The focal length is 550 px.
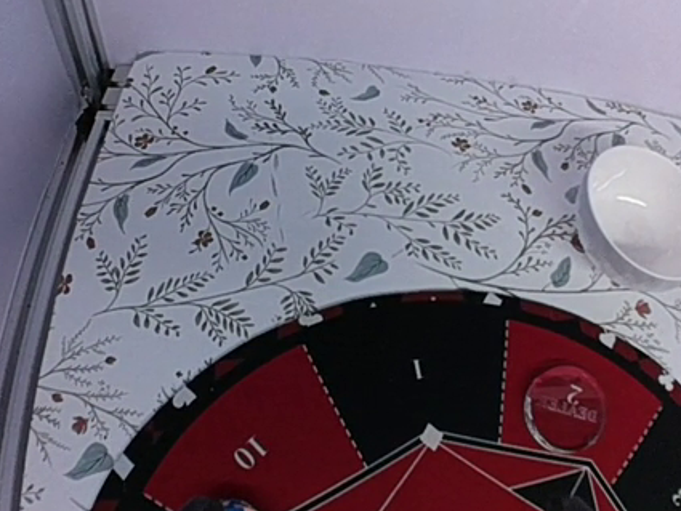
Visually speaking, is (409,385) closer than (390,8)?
Yes

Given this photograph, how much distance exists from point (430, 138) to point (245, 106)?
0.507 feet

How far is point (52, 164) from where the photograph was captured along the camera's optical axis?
436 mm

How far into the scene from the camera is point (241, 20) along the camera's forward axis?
17.10 inches

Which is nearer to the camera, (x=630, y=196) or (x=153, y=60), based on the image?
(x=630, y=196)

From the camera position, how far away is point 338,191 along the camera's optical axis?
15.95 inches

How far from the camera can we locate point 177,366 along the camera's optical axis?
333 mm

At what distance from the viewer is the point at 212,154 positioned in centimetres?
41.1

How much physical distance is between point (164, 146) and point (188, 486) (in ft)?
0.831

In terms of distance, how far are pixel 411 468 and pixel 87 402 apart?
0.207 meters

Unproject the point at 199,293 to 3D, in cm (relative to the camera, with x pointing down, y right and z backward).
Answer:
(2.6, -9.4, -35.7)

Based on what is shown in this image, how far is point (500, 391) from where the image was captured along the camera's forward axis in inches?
13.42

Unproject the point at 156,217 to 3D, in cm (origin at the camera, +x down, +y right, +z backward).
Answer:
(-2.8, -13.4, -38.2)

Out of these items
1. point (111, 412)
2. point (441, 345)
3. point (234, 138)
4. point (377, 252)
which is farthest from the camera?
point (234, 138)

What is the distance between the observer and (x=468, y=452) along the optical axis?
32.1 centimetres

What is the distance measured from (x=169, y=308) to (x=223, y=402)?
0.243ft

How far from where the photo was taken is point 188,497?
294mm

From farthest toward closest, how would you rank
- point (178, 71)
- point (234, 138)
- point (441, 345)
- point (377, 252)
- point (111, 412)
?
point (178, 71) → point (234, 138) → point (377, 252) → point (441, 345) → point (111, 412)

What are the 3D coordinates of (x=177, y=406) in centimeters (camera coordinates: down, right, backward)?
(9.2, -10.2, -31.9)

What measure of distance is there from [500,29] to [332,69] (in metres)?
0.152

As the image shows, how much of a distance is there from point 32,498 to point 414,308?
281 mm

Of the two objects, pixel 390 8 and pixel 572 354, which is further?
pixel 390 8

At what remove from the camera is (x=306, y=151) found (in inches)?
16.54
